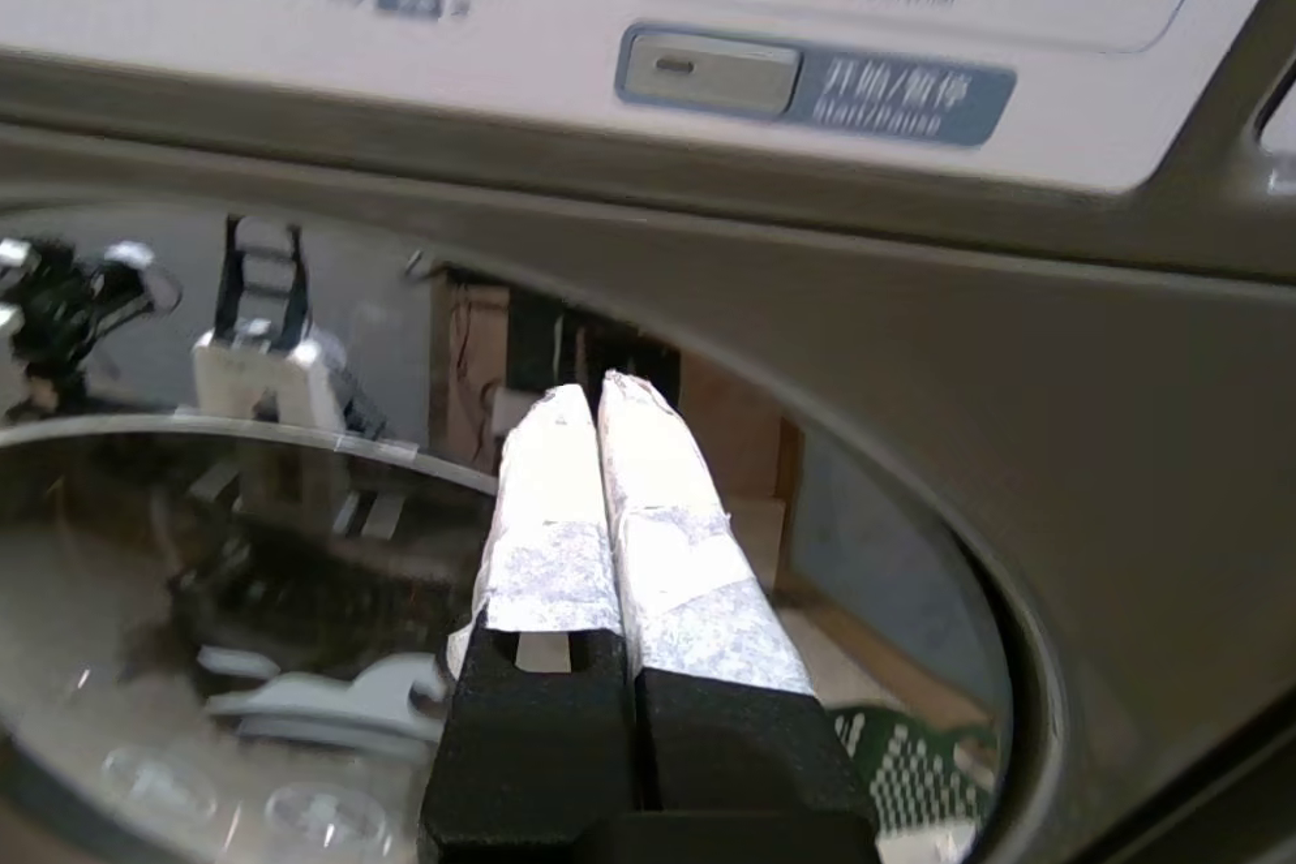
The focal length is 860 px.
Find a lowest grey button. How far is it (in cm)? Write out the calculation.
Position in the image: (698, 71)
Edge pixels: (628, 61), (794, 84)
Apparent size = sqrt((794 - 628)^2 + (84 - 61)^2) = 168 px
Actual size ≈ 3.0 cm
Depth = focal length * actual size / apparent size = 860 * 3.0 / 168 = 15.4 cm
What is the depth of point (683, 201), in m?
0.163
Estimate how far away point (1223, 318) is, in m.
0.178
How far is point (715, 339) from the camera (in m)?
0.185
